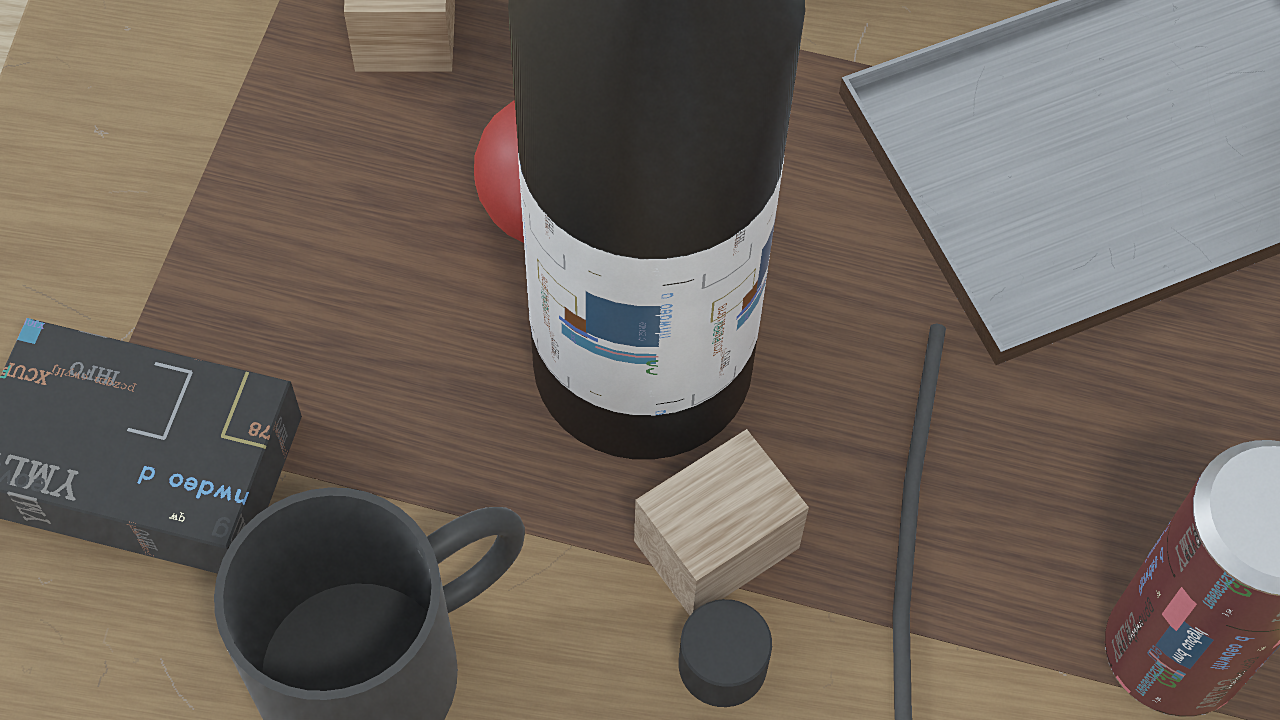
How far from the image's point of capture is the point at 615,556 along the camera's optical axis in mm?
755

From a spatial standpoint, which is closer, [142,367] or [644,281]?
[644,281]

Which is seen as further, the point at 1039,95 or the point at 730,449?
the point at 1039,95

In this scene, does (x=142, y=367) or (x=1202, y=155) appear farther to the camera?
(x=1202, y=155)

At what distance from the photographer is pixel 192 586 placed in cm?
74.7

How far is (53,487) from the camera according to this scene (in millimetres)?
729

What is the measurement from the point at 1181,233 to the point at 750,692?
0.272 metres

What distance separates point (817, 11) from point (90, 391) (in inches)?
13.92

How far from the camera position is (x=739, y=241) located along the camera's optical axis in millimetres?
646

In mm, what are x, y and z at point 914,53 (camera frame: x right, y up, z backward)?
(118, 131, -849)

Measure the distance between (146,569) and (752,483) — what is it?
0.759 ft

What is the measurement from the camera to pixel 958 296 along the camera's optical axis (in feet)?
2.644

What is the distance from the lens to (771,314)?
2.636ft

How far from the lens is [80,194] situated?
2.706 feet

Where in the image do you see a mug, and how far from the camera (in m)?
[351,605], 0.740 m

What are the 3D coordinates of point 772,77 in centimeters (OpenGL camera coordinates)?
(3.8, 8.2, -57.4)

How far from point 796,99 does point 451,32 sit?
151 millimetres

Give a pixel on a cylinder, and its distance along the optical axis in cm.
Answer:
(724, 653), 71.1 cm

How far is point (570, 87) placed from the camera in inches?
22.35
